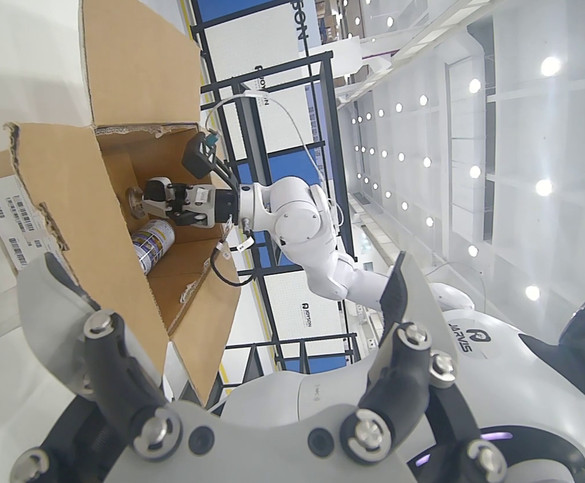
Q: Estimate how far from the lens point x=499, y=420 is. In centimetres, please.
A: I'd say 37.2 centimetres.
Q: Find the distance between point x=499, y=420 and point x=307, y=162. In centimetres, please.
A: Best guess: 311.6 centimetres.
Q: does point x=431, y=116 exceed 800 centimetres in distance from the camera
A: No.
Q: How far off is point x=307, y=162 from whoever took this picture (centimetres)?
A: About 326.7 centimetres.
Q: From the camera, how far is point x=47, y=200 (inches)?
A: 5.2 inches or so.
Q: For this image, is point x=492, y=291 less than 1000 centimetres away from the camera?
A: Yes.
